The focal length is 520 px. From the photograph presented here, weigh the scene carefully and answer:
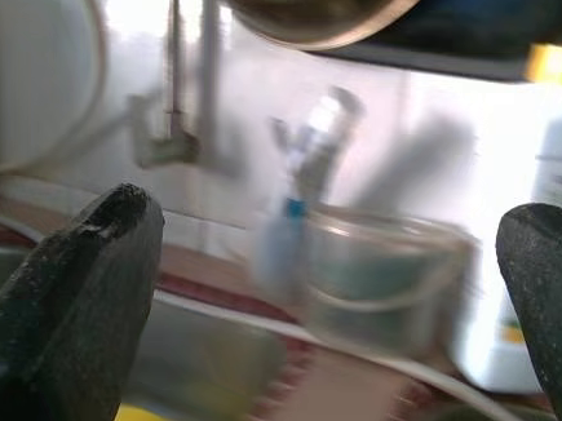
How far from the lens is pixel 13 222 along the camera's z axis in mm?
564

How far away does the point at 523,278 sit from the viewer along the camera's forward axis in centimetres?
9.1

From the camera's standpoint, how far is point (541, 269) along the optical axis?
0.280 feet

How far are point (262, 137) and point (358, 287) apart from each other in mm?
198

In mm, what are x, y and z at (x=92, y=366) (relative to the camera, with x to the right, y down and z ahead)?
(-25, 21, 70)

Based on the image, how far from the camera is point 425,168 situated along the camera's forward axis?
1.443 feet

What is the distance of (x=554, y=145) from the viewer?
0.30 metres

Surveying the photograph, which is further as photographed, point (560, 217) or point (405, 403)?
point (405, 403)

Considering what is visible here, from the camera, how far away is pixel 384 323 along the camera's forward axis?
36.0cm

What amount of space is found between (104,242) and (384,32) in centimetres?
35.7

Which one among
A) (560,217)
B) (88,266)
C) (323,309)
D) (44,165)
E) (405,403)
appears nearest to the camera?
(88,266)

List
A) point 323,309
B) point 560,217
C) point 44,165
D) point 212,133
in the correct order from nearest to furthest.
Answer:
point 560,217, point 323,309, point 212,133, point 44,165

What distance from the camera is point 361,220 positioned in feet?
1.36

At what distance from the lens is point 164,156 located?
19.16 inches

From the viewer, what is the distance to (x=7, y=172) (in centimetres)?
65.1

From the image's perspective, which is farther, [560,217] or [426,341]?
[426,341]

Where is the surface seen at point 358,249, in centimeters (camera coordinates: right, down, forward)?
(5.3, 2.7, 35.8)

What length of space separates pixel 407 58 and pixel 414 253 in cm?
16.2

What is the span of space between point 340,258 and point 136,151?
0.22m

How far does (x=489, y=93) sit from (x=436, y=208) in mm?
103

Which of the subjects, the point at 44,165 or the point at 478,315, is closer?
the point at 478,315

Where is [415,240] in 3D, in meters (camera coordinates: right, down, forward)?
(0.092, 0.021, 0.357)

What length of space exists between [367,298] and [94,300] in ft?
1.00
